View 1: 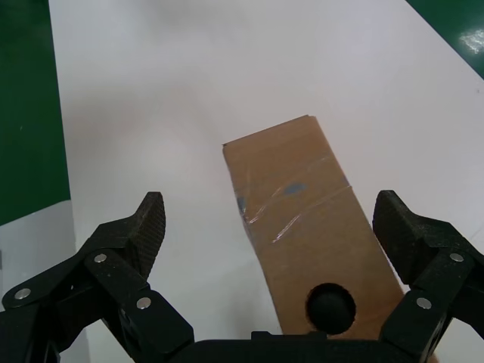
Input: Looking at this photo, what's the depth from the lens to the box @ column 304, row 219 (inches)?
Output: Approx. 6.0 in.
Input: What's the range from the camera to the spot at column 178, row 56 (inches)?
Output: Approx. 21.3 in.
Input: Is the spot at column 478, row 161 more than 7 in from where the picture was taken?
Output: Yes.
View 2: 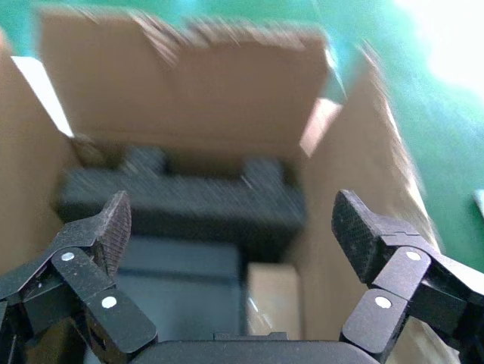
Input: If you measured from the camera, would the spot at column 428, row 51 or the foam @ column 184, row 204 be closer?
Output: The foam @ column 184, row 204.
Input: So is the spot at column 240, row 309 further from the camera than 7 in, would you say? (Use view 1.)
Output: Yes.
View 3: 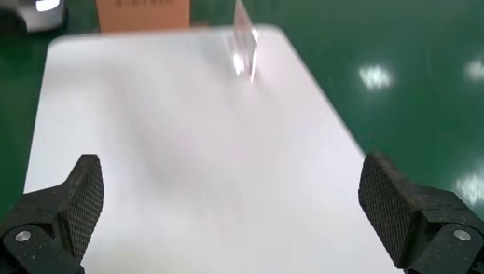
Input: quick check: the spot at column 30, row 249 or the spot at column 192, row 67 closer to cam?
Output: The spot at column 30, row 249.
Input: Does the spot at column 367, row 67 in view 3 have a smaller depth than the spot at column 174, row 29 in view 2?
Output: No.
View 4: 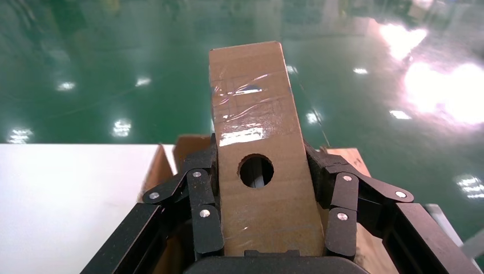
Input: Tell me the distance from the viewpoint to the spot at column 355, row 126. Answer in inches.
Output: Approx. 69.0 in.
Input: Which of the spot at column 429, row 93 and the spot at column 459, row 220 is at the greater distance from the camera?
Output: The spot at column 429, row 93.
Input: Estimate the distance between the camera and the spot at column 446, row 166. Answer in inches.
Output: Approx. 62.7 in.
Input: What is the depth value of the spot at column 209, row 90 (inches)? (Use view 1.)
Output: Approx. 19.8 in.
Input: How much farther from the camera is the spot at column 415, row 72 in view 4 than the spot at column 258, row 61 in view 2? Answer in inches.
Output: 75.1 in.
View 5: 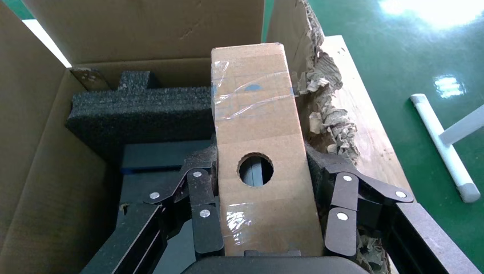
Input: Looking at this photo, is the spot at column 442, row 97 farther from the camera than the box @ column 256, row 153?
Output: Yes.
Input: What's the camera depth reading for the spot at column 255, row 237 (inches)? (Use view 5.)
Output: Approx. 4.7 in.
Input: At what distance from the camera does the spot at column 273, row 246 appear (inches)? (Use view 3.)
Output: Approx. 22.8 in.
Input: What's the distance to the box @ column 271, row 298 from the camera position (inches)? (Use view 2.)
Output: Approx. 13.8 in.
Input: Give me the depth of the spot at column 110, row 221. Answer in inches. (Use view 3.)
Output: Approx. 23.0 in.
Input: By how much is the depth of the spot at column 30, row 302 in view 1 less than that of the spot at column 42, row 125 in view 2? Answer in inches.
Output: 8.9 in.
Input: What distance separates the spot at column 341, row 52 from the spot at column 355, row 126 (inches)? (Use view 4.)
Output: Approx. 36.3 in.
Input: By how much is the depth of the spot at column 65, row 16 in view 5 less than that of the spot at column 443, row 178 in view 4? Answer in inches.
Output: 48.9 in.
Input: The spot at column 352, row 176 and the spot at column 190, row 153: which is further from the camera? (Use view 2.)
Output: The spot at column 190, row 153.
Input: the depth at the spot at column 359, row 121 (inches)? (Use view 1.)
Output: Approx. 17.8 in.
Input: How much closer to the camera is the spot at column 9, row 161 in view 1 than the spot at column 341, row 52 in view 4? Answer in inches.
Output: 36.4 in.
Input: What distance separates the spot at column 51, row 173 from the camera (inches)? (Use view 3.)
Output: Approx. 25.0 in.
